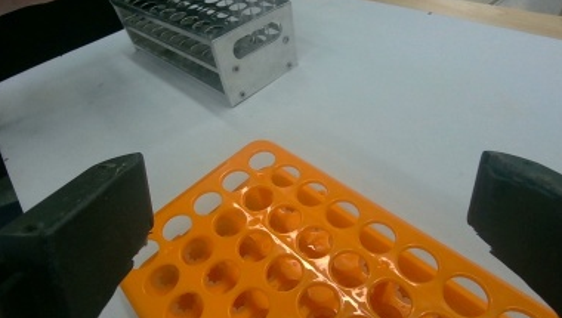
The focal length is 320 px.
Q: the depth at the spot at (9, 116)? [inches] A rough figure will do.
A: 16 in.
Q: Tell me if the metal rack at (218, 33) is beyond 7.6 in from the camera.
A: Yes.
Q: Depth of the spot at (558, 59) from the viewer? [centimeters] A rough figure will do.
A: 31 cm.
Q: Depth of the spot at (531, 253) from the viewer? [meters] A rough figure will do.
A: 0.07 m.
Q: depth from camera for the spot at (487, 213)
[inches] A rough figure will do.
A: 3 in.
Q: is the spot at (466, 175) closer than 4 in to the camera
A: No.
